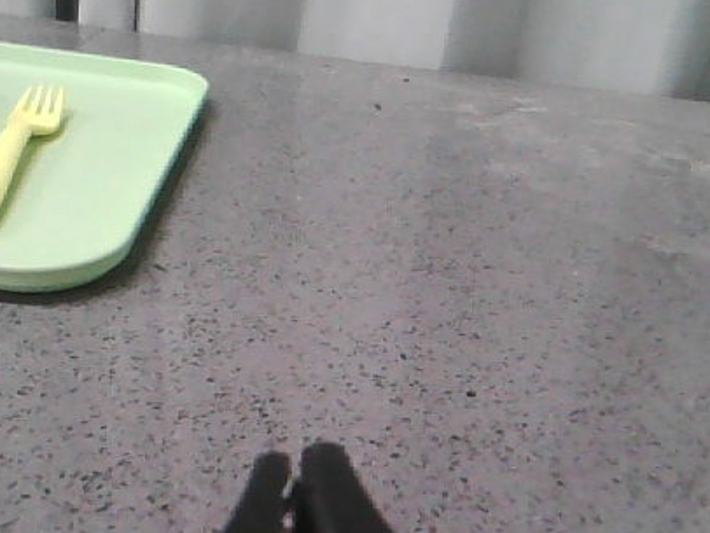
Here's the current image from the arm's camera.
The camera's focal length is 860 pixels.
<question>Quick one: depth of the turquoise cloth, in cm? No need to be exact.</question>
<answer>I don't see a turquoise cloth.</answer>
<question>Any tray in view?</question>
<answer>yes</answer>
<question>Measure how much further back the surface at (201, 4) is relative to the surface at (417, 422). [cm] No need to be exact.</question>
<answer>roughly 37 cm</answer>
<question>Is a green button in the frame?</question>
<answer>no</answer>
